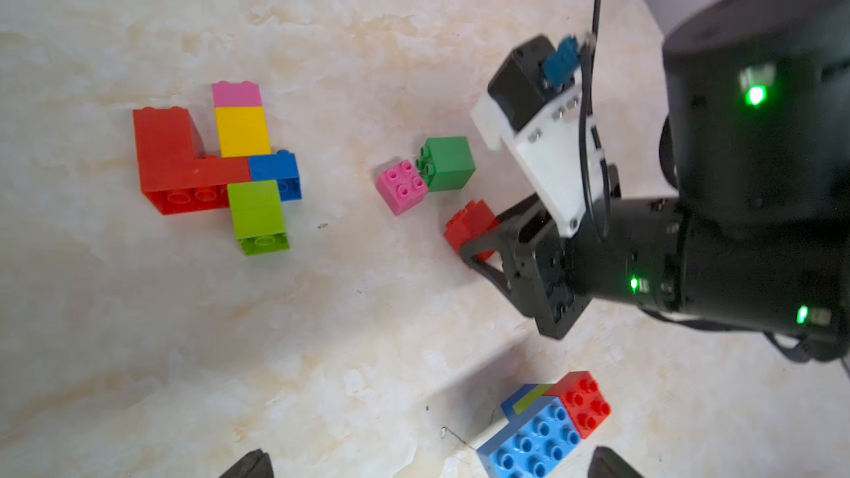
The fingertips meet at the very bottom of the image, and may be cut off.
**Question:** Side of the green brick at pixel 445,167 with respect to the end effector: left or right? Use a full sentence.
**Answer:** The lateral correction needed for the green brick at pixel 445,167 is to the right.

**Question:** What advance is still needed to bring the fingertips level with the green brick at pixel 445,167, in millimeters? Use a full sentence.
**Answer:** Looking down the gripper's axis, the fingertips are behind the green brick at pixel 445,167 by 230 mm.

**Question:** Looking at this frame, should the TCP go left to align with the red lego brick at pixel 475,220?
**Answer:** no

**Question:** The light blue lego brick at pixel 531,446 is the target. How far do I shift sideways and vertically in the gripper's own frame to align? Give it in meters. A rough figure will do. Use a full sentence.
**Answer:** The alignment correction needed for the light blue lego brick at pixel 531,446 in the gripper's own frame is 0.07 m to the right and 0.09 m down.

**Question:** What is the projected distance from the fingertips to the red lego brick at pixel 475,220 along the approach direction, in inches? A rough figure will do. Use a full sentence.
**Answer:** The forward offset of the red lego brick at pixel 475,220 from the gripper's fingertips along the gripper's axis is 8 in.

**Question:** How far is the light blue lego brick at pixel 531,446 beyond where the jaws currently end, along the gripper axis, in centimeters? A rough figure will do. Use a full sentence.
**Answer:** The forward distance from the fingertips along the gripper's pointing direction to the light blue lego brick at pixel 531,446 is 8 cm.

